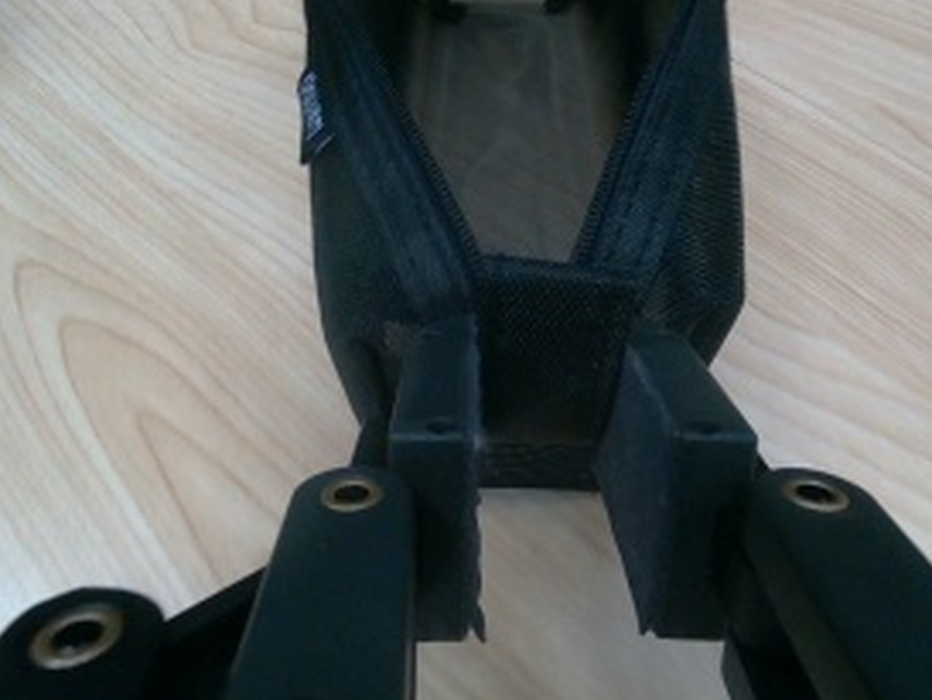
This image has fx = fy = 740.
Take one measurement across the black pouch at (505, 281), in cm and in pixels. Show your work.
Actual size ≈ 6.5 cm
Opposite edges: (320, 292), (742, 267)
Size in the image = √((742 − 320)² + (292 − 267)²) = 423 px
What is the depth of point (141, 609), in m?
0.062
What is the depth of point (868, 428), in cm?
16.6
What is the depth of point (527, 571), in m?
0.149
